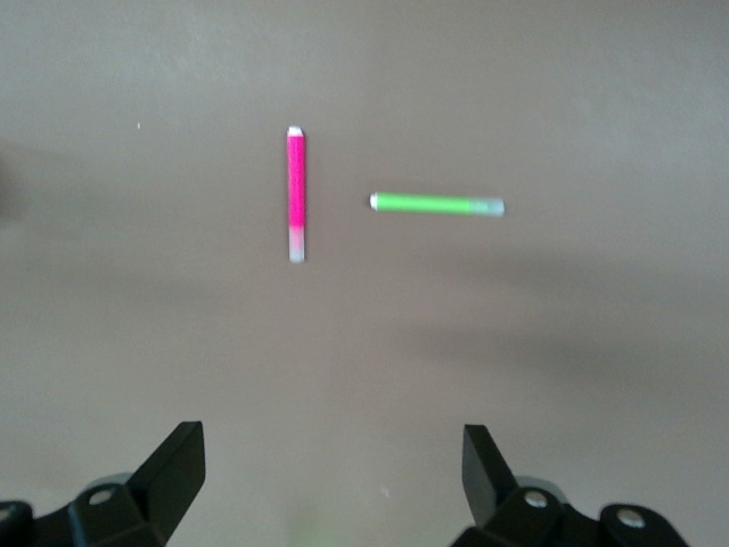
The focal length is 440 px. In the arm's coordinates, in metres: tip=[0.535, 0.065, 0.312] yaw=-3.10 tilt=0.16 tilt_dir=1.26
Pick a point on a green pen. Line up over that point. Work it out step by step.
Green pen: pixel (381, 199)
Spot straight below the gripper: (370, 254)
Error right in the image ≈ 0.012 m
Error up in the image ≈ 0.058 m
Image right, in the arm's axes = (cos(yaw), sin(yaw)) = (cos(-3.10), sin(-3.10)) = (-0.999, -0.042)
Image up, in the arm's axes = (-sin(yaw), cos(yaw)) = (0.042, -0.999)
Move = error right × image right + error up × image up = 0.012 × (-0.999, -0.042) + 0.058 × (0.042, -0.999) = (-0.010, -0.058) m
Goal = tip + move = (0.535, 0.065) + (-0.010, -0.058) = (0.525, 0.007) m
Length of the move = √((-0.010)² + (-0.058)²) = 0.059 m
Lined up to begin with (within 0.02 m)? 0.059 ≥ 0.02, so no
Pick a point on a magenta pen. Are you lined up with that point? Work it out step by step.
Magenta pen: pixel (294, 137)
Spot straight below the gripper: (370, 254)
Error right in the image ≈ -0.072 m
Error up in the image ≈ 0.120 m
Image right, in the arm's axes = (cos(yaw), sin(yaw)) = (cos(-3.10), sin(-3.10)) = (-0.999, -0.042)
Image up, in the arm's axes = (-sin(yaw), cos(yaw)) = (0.042, -0.999)
Move = error right × image right + error up × image up = -0.072 × (-0.999, -0.042) + 0.120 × (0.042, -0.999) = (0.077, -0.117) m
Goal = tip + move = (0.535, 0.065) + (0.077, -0.117) = (0.612, -0.052) m
Length of the move = √(0.077² + (-0.117)²) = 0.140 m
Lined up (within 0.02 m)? 0.140 ≥ 0.02, so no
